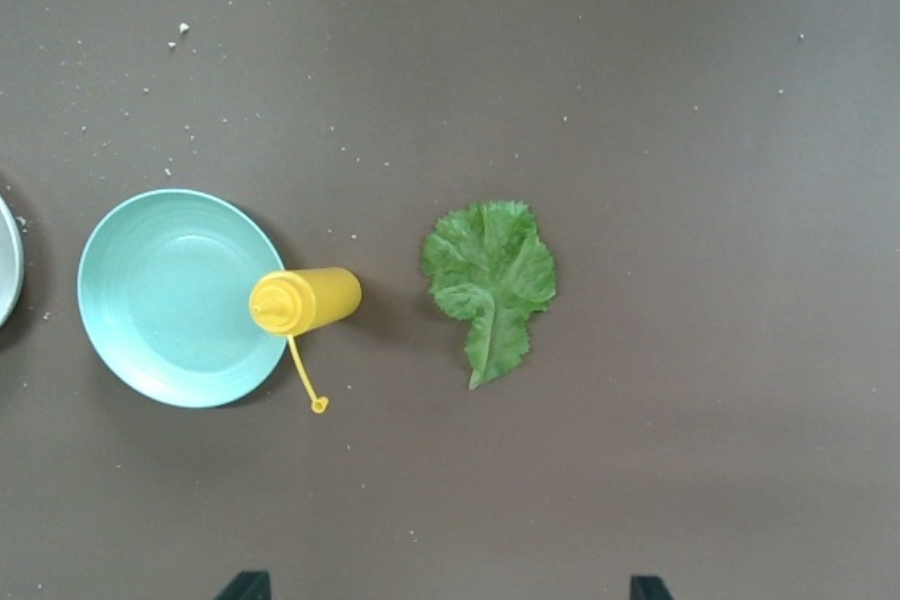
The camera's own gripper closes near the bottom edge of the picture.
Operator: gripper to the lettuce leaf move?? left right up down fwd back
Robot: Right by 0.2 inches; up by 4.3 inches; forward by 15.9 inches.
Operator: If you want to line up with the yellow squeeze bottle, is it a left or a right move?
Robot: Left.
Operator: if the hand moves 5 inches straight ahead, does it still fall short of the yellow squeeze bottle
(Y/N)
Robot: Y.
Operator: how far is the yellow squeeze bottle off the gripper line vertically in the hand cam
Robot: Up by 2.9 inches.
